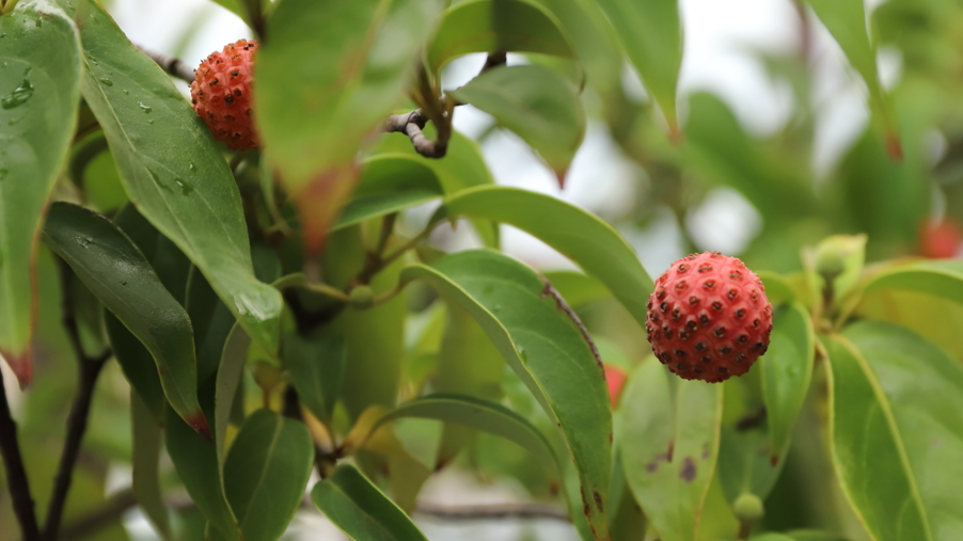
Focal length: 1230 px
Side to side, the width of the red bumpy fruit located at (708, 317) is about 2.2 cm.
